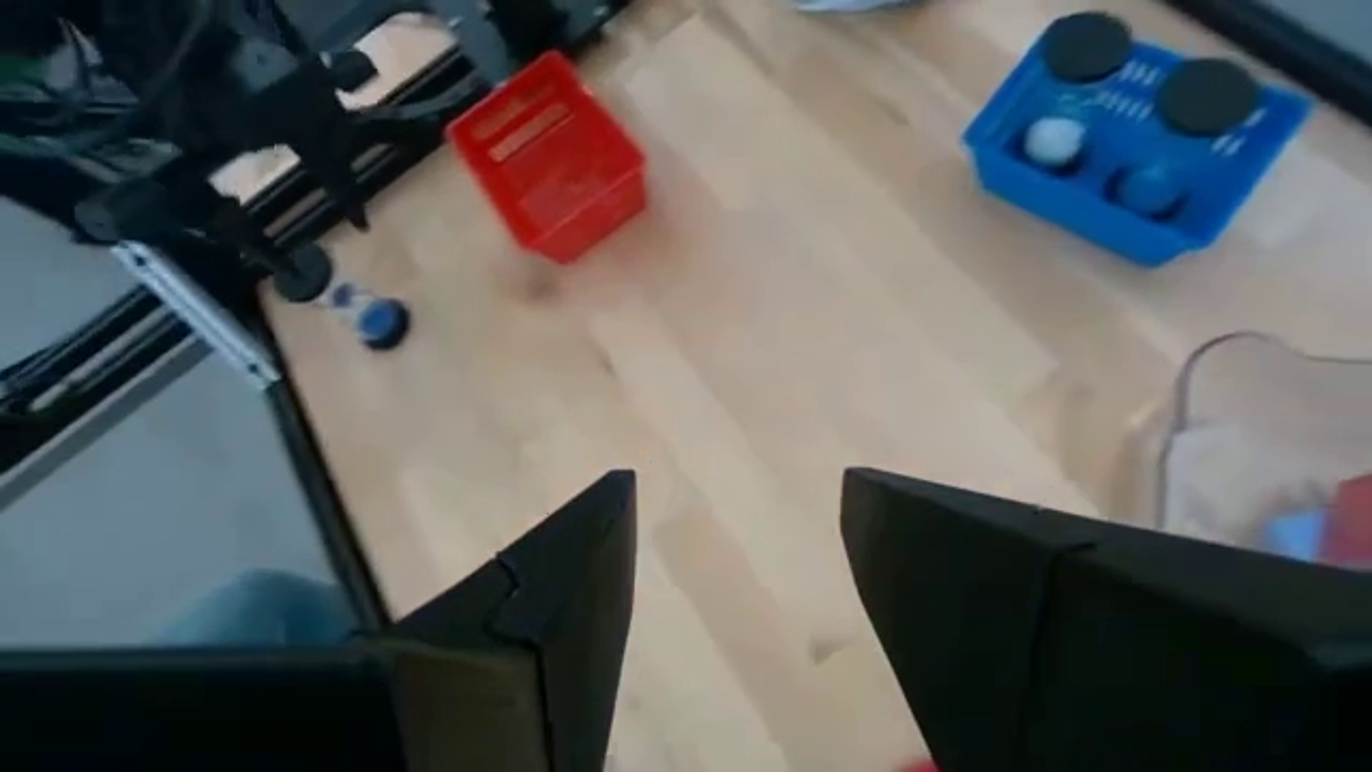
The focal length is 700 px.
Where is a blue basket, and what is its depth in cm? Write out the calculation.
Position in the image: (1223, 164)
Edges: (1009, 77), (1248, 193)
Size in the image = √((1248 - 1009)² + (193 - 77)²) = 266 px
Physical size ≈ 15.4 cm
Distance = focal length · physical size / size in the image = 700 · 15.4 / 266 = 40.5 cm
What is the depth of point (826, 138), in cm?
53.4
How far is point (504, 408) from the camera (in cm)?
53.1
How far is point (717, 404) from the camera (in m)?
0.488
